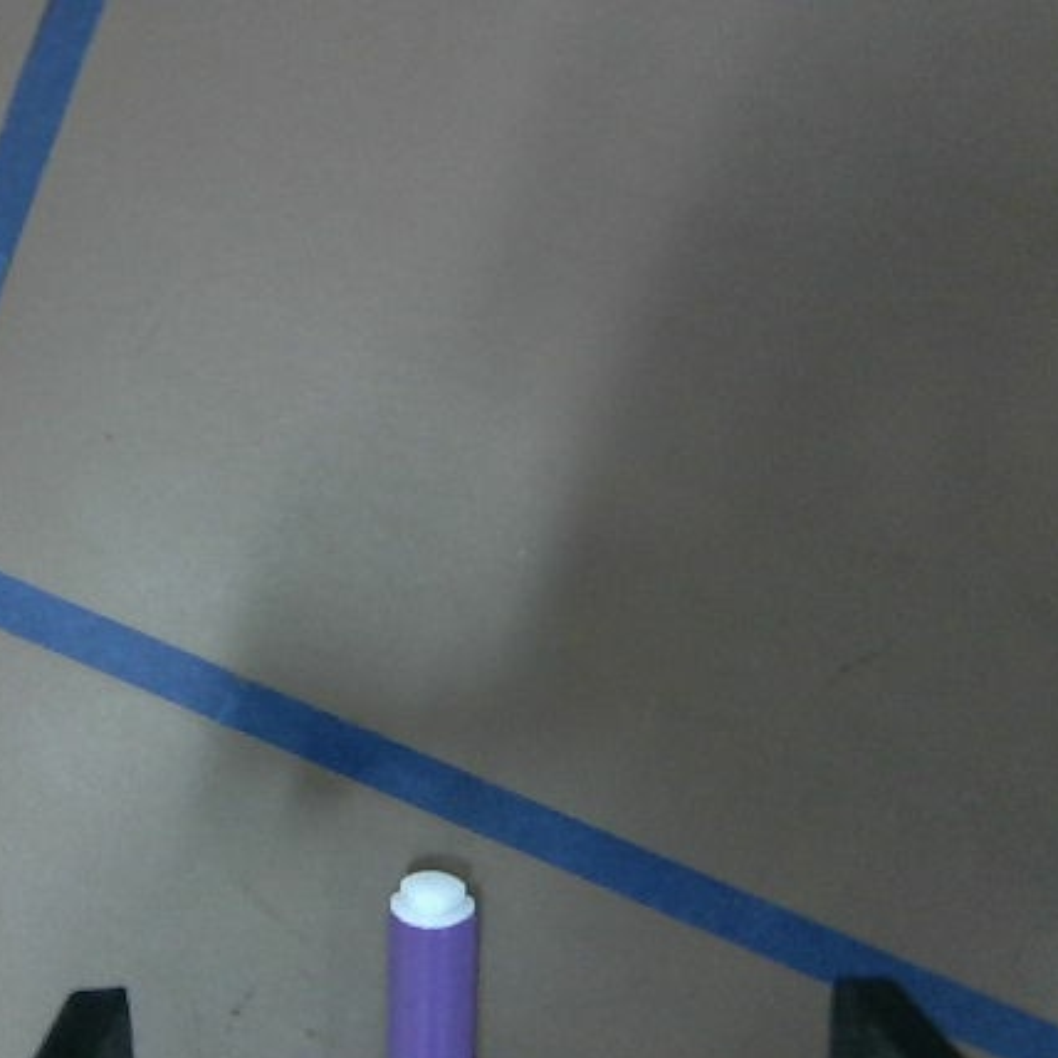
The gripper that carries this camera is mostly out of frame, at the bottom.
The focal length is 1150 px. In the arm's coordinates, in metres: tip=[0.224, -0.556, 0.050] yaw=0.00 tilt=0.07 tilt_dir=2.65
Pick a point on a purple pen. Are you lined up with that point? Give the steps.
Purple pen: pixel (431, 908)
Spot straight below the gripper: (472, 898)
Error right in the picture ≈ -0.007 m
Error up in the picture ≈ -0.001 m
Picture right, in the arm's axes = (cos(yaw), sin(yaw)) = (cos(0.00), sin(0.00)) = (1.000, 0.000)
Picture up, in the arm's axes = (-sin(yaw), cos(yaw)) = (0.000, 1.000)
Move = error right × picture right + error up × picture up = -0.007 × (1.000, 0.000) + (-0.001) × (0.000, 1.000) = (-0.007, -0.001) m
Target = tip + move = (0.224, -0.556) + (-0.007, -0.001) = (0.217, -0.557) m
Distance to move = √((-0.007)² + (-0.001)²) = 0.007 m
Lined up (within 0.02 m)? 0.007 < 0.02, so yes
